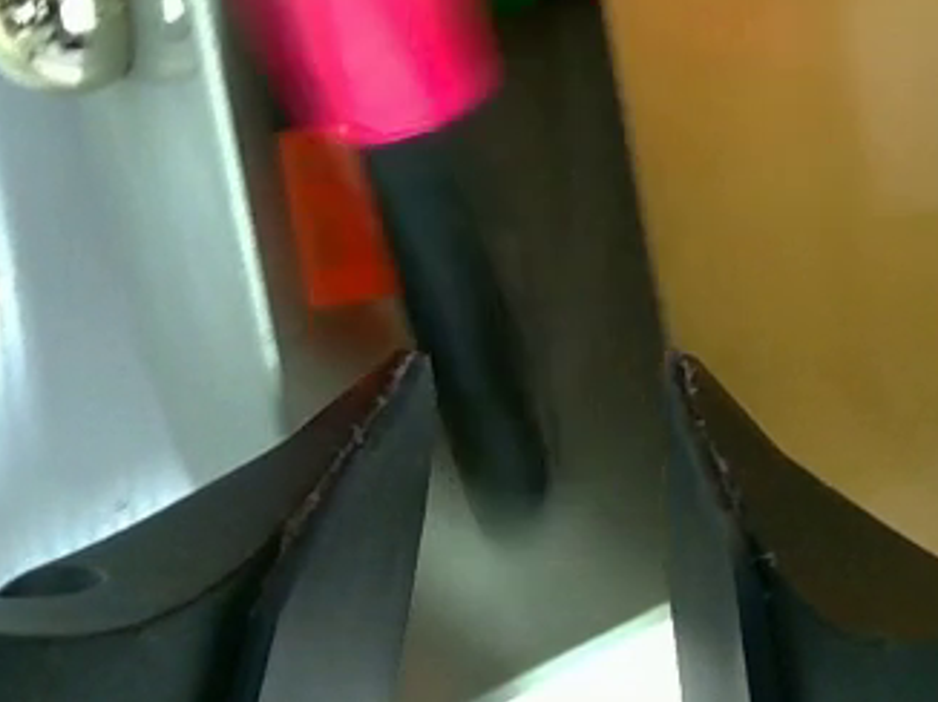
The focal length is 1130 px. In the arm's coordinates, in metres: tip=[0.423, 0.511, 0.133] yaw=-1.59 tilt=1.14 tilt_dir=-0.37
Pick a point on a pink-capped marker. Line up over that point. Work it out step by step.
Pink-capped marker: pixel (346, 4)
Going straight down, the gripper lands at: (487, 379)
Offset right in the image ≈ -0.028 m
Offset up in the image ≈ 0.046 m
Image right, in the arm's axes = (cos(yaw), sin(yaw)) = (cos(-1.59), sin(-1.59)) = (-0.019, -1.000)
Image up, in the arm's axes = (-sin(yaw), cos(yaw)) = (1.000, -0.019)
Move = offset right · image right + offset up · image up = -0.028 · (-0.019, -1.000) + 0.046 · (1.000, -0.019) = (0.047, 0.027) m
New position = tip + move = (0.423, 0.511) + (0.047, 0.027) = (0.470, 0.538) m
Distance to move = √(0.047² + 0.027²) = 0.054 m
Lined up already (within 0.02 m)? 0.054 ≥ 0.02, so no
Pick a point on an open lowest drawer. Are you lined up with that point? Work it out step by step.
Open lowest drawer: pixel (199, 208)
Going straight down, the gripper lands at: (487, 379)
Offset right in the image ≈ -0.037 m
Offset up in the image ≈ 0.023 m
Image right, in the arm's axes = (cos(yaw), sin(yaw)) = (cos(-1.59), sin(-1.59)) = (-0.019, -1.000)
Image up, in the arm's axes = (-sin(yaw), cos(yaw)) = (1.000, -0.019)
Move = offset right · image right + offset up · image up = -0.037 · (-0.019, -1.000) + 0.023 · (1.000, -0.019) = (0.024, 0.037) m
New position = tip + move = (0.423, 0.511) + (0.024, 0.037) = (0.447, 0.548) m
Distance to move = √(0.024² + 0.037²) = 0.044 m
Lined up (within 0.02 m)? 0.044 ≥ 0.02, so no
